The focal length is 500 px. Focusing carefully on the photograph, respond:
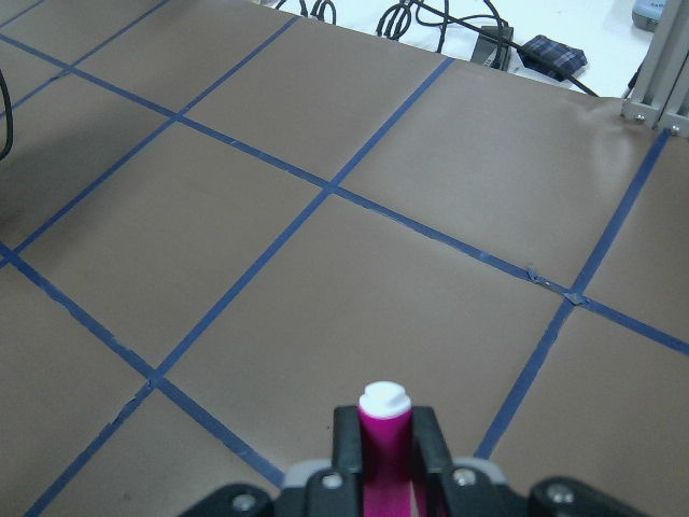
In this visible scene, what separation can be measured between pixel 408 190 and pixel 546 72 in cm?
31.2

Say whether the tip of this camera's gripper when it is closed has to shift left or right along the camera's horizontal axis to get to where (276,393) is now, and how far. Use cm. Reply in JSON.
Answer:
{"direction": "left", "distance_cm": 6.6}

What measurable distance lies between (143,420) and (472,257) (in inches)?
11.75

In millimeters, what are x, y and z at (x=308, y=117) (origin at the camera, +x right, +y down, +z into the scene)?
(-44, -161, 572)

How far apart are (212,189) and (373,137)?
7.04 inches

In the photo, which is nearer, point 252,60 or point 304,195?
point 304,195

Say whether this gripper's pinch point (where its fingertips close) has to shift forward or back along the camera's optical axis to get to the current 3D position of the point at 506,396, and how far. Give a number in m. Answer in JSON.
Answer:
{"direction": "forward", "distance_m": 0.200}

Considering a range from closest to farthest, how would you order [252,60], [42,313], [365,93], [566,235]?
[566,235]
[42,313]
[365,93]
[252,60]

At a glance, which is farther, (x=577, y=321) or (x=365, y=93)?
(x=365, y=93)

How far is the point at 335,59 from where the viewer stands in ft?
2.060

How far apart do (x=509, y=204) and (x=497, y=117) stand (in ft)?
0.390

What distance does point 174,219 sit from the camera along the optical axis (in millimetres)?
511

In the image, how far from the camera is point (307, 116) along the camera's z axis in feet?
1.882

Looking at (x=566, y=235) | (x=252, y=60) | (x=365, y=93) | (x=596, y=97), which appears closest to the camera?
(x=566, y=235)

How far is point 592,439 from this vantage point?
336mm

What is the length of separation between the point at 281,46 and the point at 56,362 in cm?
46.7

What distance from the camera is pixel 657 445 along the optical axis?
0.328 metres

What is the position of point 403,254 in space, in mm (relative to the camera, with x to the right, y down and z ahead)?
(50, -3, 445)

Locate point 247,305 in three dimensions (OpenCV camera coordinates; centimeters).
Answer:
(-8.7, 4.1, 43.9)

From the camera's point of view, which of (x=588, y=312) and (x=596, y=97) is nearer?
(x=588, y=312)

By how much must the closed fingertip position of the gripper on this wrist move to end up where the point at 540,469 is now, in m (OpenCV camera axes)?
(0.117, 0.082, 0.171)

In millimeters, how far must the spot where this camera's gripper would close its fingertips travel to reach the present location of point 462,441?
212

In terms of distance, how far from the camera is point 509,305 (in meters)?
0.401

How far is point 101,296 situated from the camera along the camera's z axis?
46.8cm

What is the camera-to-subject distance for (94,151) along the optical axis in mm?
596

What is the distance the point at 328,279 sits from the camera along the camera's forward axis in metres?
0.442

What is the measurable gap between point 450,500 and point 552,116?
492 millimetres
